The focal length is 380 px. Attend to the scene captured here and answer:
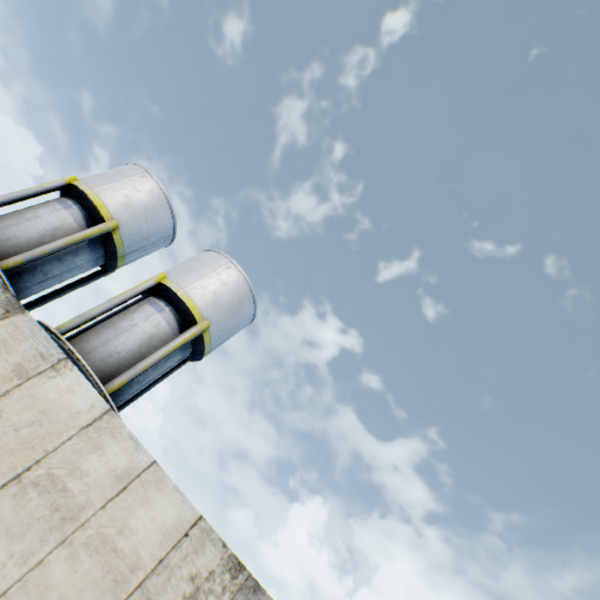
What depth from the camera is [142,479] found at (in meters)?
5.93

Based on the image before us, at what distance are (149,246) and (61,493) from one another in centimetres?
1377

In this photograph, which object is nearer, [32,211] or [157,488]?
[157,488]

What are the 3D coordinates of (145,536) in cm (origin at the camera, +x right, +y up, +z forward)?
(-246, -374, 553)

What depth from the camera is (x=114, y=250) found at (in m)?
16.0

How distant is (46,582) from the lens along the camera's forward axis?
15.6ft

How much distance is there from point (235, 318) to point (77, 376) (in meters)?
10.1

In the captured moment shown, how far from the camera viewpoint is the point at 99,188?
51.3ft

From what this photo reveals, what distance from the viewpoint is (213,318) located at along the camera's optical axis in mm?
15319

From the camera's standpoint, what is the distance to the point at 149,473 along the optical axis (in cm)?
603

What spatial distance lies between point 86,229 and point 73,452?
12024 millimetres

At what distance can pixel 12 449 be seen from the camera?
211 inches

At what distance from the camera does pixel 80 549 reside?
5.10 meters

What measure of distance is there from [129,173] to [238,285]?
23.1 feet

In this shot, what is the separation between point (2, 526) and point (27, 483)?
585 millimetres

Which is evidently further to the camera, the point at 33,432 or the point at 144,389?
the point at 144,389

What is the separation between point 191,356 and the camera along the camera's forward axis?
16.0 metres

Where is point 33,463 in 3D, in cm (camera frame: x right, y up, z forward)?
(-414, -253, 539)

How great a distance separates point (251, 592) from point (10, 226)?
48.1 ft

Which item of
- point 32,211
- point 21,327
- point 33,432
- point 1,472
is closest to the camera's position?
point 1,472

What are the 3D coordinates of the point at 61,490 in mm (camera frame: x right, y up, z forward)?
(-3689, -2939, 5370)

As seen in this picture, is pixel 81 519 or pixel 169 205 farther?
pixel 169 205

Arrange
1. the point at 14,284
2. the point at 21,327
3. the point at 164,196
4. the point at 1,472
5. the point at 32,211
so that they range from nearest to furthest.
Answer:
the point at 1,472
the point at 21,327
the point at 14,284
the point at 32,211
the point at 164,196
